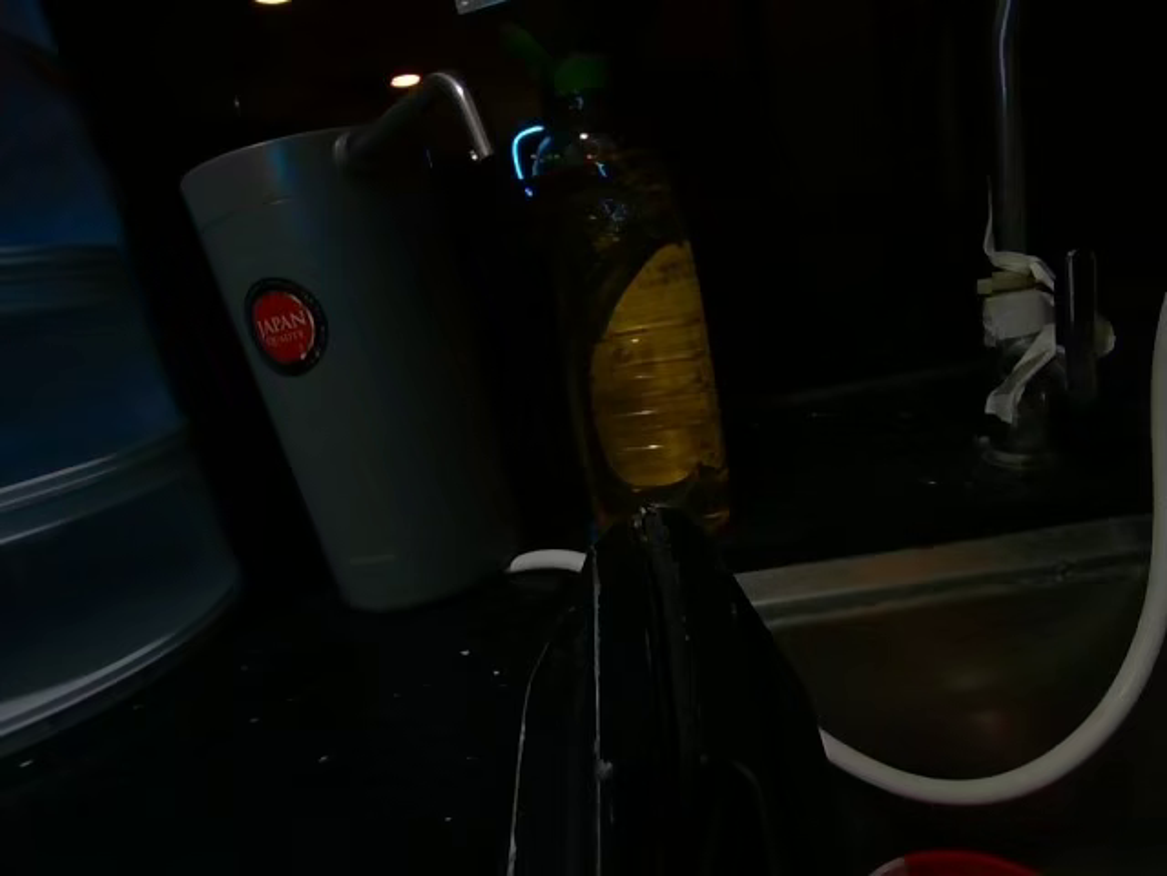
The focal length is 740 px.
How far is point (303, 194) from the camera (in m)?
0.34
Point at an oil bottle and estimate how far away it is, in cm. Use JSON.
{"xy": [642, 384], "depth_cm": 41.7}
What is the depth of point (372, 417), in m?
0.37
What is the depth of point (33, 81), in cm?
38.8
